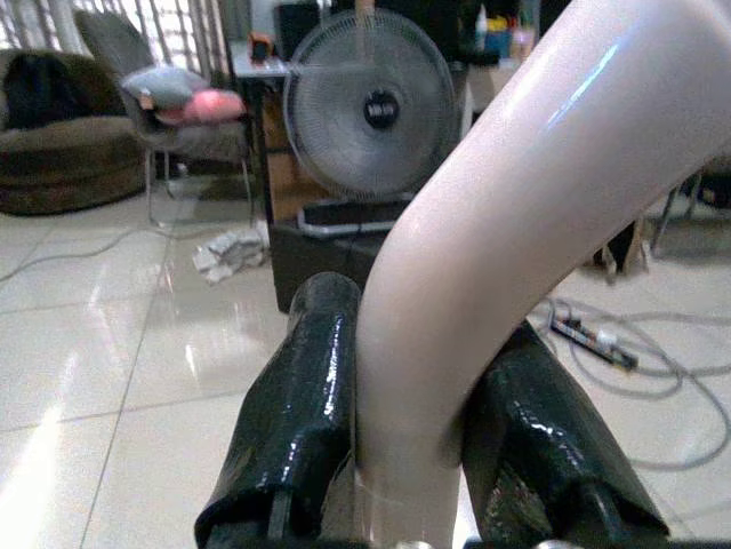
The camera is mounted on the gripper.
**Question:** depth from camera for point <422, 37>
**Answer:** About 106.2 centimetres

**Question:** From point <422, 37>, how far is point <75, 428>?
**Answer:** About 116.7 centimetres

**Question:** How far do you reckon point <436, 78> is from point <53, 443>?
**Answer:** About 117.5 centimetres

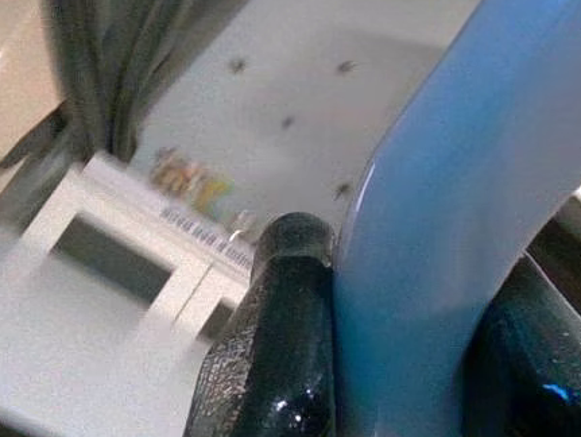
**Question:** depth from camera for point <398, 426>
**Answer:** About 7.4 centimetres

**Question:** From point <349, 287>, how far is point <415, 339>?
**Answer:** About 1.1 centimetres

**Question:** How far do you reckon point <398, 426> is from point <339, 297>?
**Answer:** About 2.0 centimetres

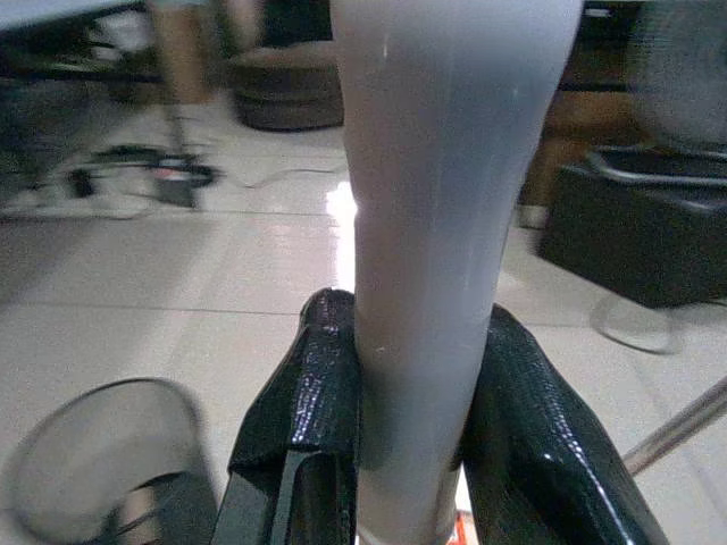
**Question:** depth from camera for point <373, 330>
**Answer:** About 6.6 centimetres

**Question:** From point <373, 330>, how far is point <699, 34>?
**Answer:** About 118.9 centimetres

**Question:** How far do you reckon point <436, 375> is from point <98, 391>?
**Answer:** About 69.2 centimetres

